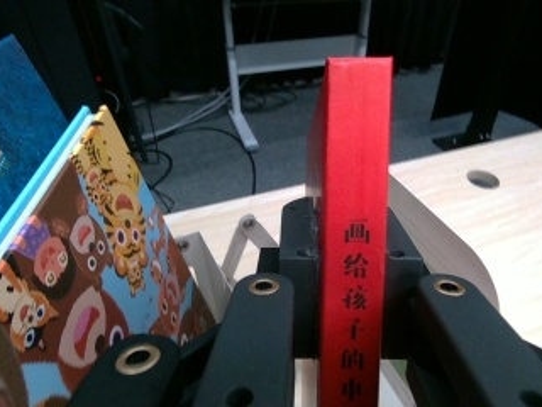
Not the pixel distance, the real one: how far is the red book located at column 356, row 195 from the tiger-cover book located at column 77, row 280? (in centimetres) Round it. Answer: Roughly 12 centimetres.
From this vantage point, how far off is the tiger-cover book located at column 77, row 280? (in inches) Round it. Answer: Roughly 6 inches from the viewpoint.
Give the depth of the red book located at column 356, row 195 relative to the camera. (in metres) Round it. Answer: The red book located at column 356, row 195 sits about 0.07 metres away.
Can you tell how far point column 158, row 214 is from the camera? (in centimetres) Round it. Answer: 23 centimetres, roughly.
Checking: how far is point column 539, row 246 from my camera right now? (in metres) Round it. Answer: It's about 0.44 metres away.
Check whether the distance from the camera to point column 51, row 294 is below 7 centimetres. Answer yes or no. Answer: No.
